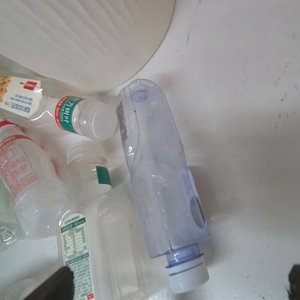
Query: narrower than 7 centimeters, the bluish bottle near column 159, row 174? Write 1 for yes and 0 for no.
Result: 1
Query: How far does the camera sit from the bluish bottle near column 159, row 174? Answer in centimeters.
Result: The bluish bottle near column 159, row 174 sits 18.6 centimeters from the camera.
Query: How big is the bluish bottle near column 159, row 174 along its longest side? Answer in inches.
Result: Judging from the image, the bluish bottle near column 159, row 174 is about 7.1 inches long.
